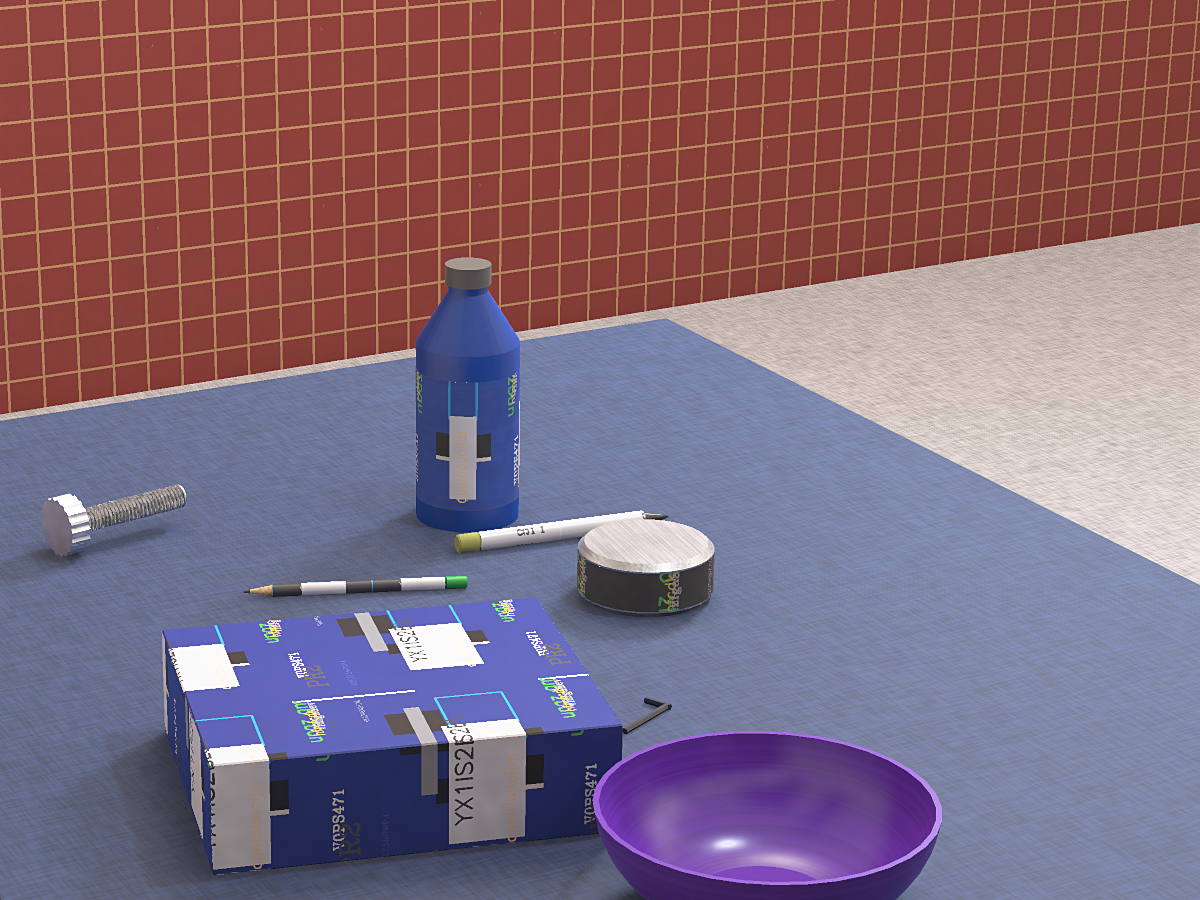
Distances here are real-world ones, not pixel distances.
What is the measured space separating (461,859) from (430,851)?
18 millimetres

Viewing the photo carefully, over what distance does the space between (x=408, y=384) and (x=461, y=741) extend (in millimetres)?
771

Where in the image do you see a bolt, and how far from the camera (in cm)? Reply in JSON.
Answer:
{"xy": [79, 521], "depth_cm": 193.3}

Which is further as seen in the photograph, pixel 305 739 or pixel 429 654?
pixel 429 654

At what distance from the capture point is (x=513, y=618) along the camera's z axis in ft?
5.594

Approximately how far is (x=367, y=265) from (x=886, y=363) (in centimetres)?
86.3

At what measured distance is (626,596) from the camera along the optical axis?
186.4 cm

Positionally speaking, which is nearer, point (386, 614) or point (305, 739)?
point (305, 739)

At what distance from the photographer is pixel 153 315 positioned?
15.676ft

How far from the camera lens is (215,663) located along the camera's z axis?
1.639 meters

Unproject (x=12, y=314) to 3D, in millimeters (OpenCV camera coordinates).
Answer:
(-894, -206, 4653)

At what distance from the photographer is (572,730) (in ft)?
5.141

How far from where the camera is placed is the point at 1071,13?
556.9 cm

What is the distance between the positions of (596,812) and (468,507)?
1.746ft

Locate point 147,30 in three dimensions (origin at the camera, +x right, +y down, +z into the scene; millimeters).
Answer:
(-685, -635, 4632)

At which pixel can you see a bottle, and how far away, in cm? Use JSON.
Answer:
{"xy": [467, 407], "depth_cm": 197.4}

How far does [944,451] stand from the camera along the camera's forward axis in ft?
15.107

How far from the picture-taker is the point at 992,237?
5.628 metres

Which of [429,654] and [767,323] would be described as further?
[767,323]
